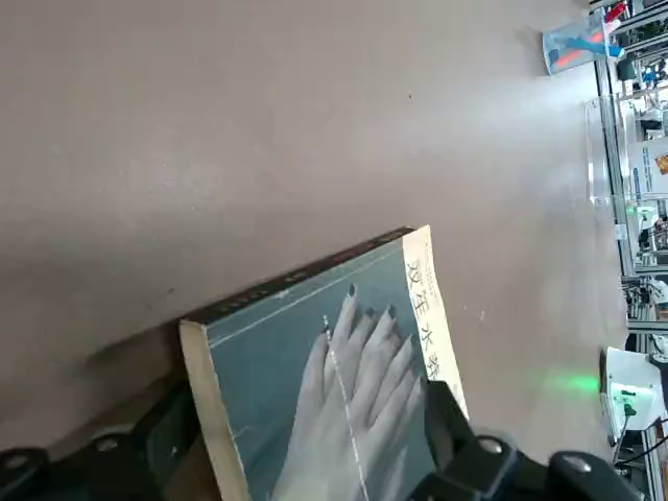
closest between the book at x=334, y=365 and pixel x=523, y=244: the book at x=334, y=365
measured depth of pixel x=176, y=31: 17.0 cm
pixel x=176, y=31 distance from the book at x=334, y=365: 16.2 cm
